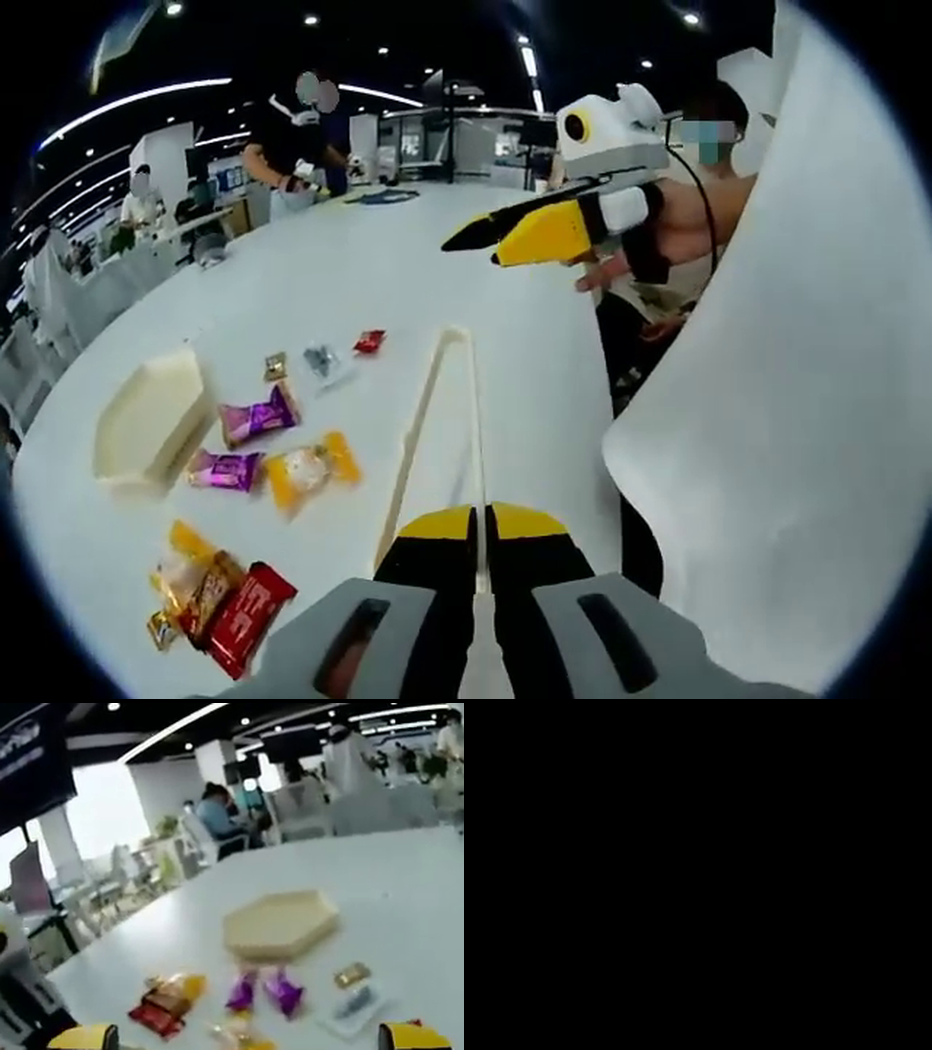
Which is the far one, the surface at <399, 996> or the surface at <143, 847>?
=> the surface at <143, 847>
What depth would a depth sensor at the camera report for the surface at <308, 809>?
=> 218cm
The surface at <139, 754> and the surface at <12, 977>: which is further from the camera?
=> the surface at <139, 754>
Tell me the distance from the viewpoint to the surface at <401, 801>.
=> 105cm
how far away is the surface at <401, 816> from the camera in this shot
=> 106cm
